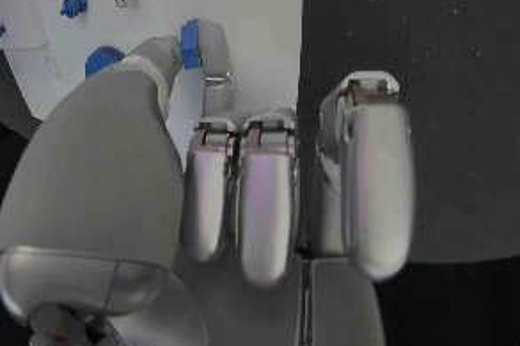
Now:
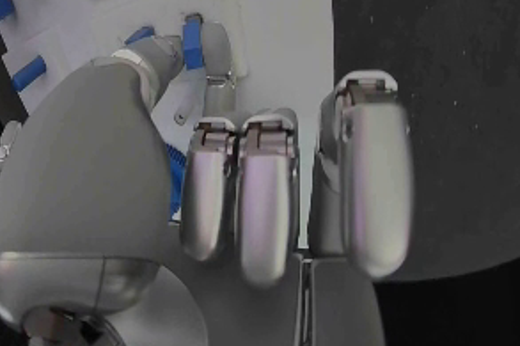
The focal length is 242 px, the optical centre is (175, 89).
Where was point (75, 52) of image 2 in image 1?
out of view
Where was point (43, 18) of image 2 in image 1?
out of view
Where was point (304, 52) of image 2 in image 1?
out of view
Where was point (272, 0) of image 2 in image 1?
out of view
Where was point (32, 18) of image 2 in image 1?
out of view
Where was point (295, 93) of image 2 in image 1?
out of view
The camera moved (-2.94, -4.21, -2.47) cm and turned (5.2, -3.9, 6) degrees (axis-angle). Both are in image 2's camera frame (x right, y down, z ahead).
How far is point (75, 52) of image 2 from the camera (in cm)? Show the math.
In image 1: out of view, so can't triangulate
Depth ≈ 21.3 cm
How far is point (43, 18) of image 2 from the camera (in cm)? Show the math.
In image 1: out of view, so can't triangulate
Depth ≈ 21.6 cm
